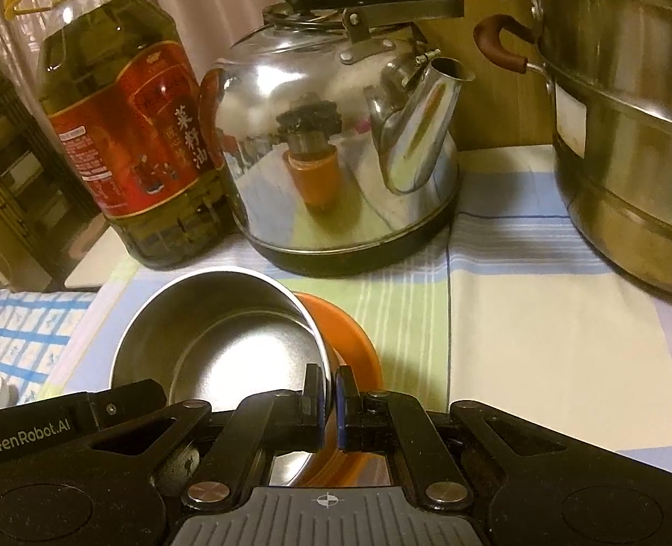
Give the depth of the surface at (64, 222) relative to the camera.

Depth: 71.6 inches.

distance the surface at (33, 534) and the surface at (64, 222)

approx 90.3 inches

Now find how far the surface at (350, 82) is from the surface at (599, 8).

6.9 inches

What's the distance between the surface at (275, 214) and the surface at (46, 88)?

Just about 9.9 inches.

